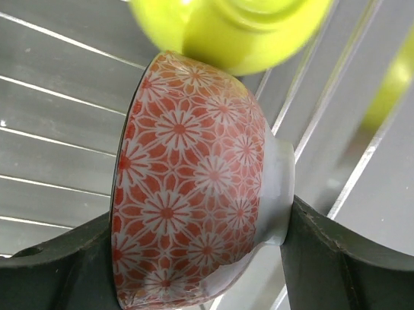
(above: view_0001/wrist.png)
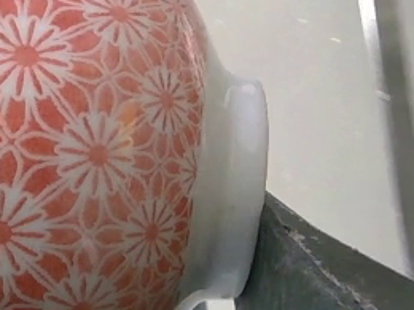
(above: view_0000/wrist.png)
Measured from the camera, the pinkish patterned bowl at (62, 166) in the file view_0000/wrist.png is 8.7 cm away.
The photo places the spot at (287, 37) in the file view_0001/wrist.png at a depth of 13.3 cm.
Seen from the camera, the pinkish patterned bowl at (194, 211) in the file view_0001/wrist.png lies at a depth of 8.7 cm.
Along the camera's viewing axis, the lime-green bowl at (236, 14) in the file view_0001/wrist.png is 12.0 cm out.
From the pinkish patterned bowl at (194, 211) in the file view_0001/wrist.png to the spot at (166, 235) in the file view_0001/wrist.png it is 1.0 cm.
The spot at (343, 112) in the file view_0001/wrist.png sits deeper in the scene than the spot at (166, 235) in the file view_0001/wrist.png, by 16.6 cm.
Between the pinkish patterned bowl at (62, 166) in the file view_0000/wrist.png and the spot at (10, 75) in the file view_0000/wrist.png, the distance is 1.5 cm.
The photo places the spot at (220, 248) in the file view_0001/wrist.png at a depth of 9.2 cm.
